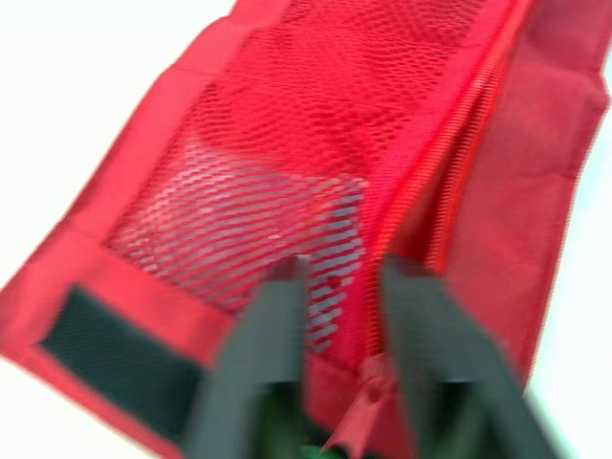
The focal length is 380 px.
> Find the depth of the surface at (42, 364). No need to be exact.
approx. 5 in
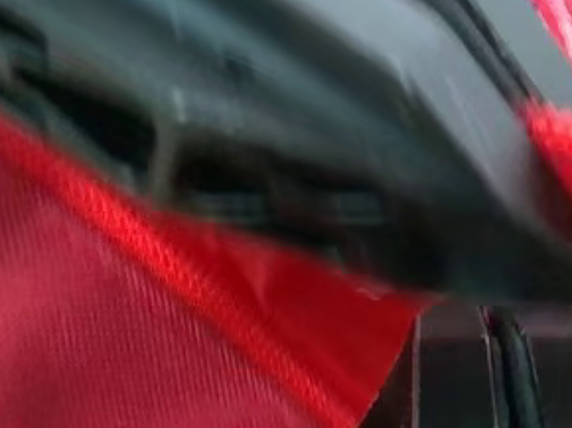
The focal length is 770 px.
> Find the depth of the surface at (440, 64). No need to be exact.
approx. 3 in
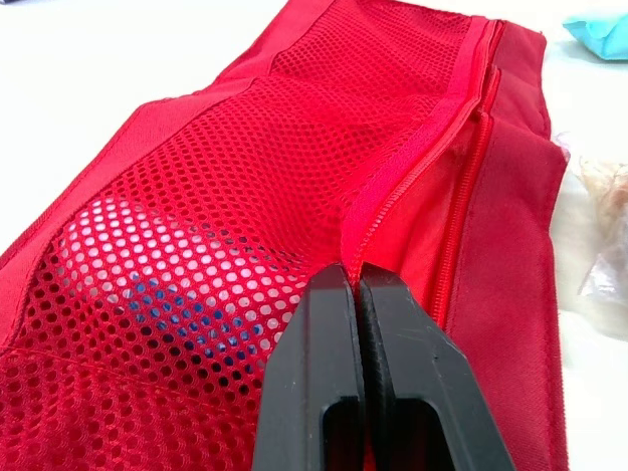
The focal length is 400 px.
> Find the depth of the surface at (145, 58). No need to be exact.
approx. 10 in
